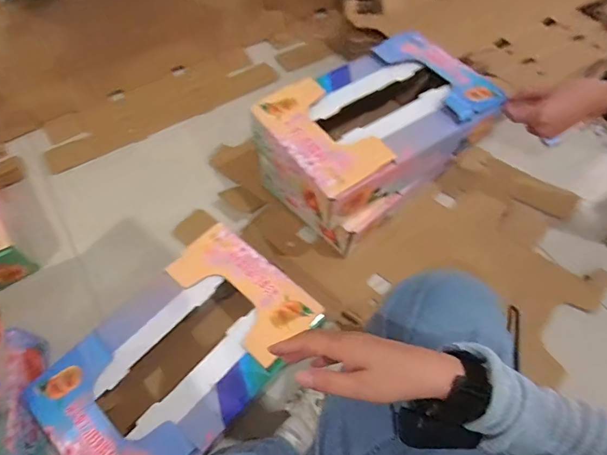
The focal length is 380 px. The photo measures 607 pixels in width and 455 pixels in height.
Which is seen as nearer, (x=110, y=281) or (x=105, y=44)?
(x=110, y=281)

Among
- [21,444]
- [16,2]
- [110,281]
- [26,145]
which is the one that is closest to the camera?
[21,444]

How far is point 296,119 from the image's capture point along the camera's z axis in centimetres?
67.0

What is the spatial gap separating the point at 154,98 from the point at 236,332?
729 millimetres

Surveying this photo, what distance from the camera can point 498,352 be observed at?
0.410 metres

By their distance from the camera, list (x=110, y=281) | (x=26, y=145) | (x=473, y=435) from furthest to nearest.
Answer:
(x=26, y=145) → (x=110, y=281) → (x=473, y=435)

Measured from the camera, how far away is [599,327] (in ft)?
2.290

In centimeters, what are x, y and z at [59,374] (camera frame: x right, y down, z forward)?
(-36.2, 21.8, 52.9)

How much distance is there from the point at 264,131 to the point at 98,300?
1.430 ft

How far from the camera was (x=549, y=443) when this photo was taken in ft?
1.035

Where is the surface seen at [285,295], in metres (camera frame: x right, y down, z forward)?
(-0.030, 0.111, 0.605)

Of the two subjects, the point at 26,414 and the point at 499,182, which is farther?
the point at 499,182

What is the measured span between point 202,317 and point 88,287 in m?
0.234

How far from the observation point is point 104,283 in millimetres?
700

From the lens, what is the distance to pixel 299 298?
0.603m

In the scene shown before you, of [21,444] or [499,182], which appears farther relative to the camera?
[499,182]

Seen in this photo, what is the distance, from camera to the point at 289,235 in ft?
2.556

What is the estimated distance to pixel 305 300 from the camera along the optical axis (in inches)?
23.70

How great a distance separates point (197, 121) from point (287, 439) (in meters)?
0.733

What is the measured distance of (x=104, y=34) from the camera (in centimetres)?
90.1

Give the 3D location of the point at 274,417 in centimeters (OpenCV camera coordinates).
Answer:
(-5.2, 33.1, 63.4)

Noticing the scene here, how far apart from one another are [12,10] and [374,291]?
0.915m

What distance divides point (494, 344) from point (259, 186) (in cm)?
54.9
